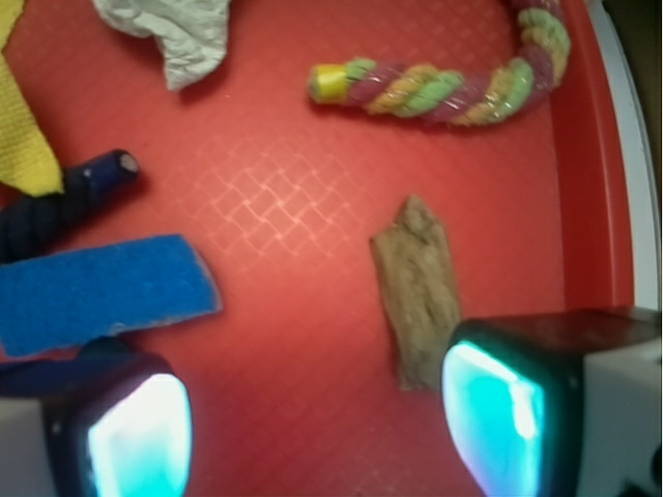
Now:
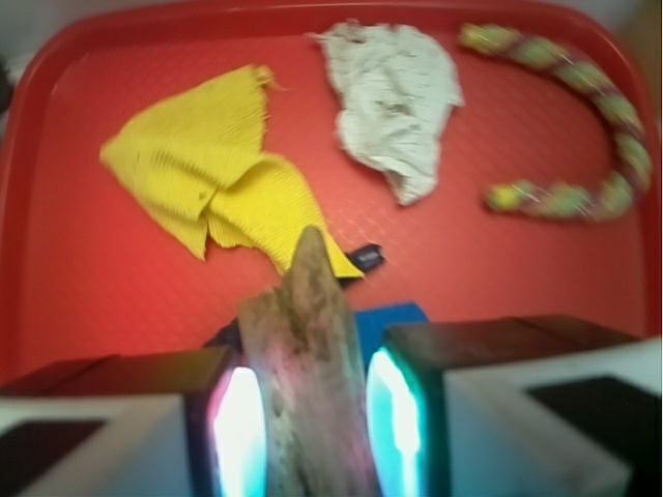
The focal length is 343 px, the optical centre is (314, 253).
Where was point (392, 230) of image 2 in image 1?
[160, 130]
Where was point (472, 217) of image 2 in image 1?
[289, 115]
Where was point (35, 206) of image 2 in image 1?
out of view
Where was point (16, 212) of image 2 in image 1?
out of view
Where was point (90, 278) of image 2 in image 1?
out of view
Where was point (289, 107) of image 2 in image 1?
out of view
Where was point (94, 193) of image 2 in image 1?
out of view
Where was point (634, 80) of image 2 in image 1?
out of view
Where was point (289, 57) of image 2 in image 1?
out of view
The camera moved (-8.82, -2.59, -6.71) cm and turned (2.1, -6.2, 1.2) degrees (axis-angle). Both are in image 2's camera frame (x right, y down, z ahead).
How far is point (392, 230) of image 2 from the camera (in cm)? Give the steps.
Match in image 1: (160, 130)
Lens distortion: small
Corrected for the turn = (160, 130) rotated by (-2.1, 6.2, -1.2) degrees = (202, 151)
Disparity in x = 202 - 392 = -190 px
Pixels from centre = 202 - 314 = -112 px
Depth = (focal length · move right - pixels from centre · move ahead) / disparity = (343 · (-8.82) - (-112) · (-6.71)) / (-190) = (-3025.26 - 751.52) / (-190) = -3776.78 / (-190) = 19.9 cm
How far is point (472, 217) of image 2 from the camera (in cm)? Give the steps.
Match in image 1: (289, 115)
Lens distortion: small
Corrected for the turn = (289, 115) rotated by (-2.1, 6.2, -1.2) degrees = (324, 130)
Disparity in x = 324 - 472 = -148 px
Pixels from centre = 324 - 314 = 10 px
Depth = (focal length · move right - pixels from centre · move ahead) / disparity = (343 · (-8.82) - 10 · (-6.71)) / (-148) = (-3025.26 - (-67.1)) / (-148) = -2958.16 / (-148) = 20.0 cm
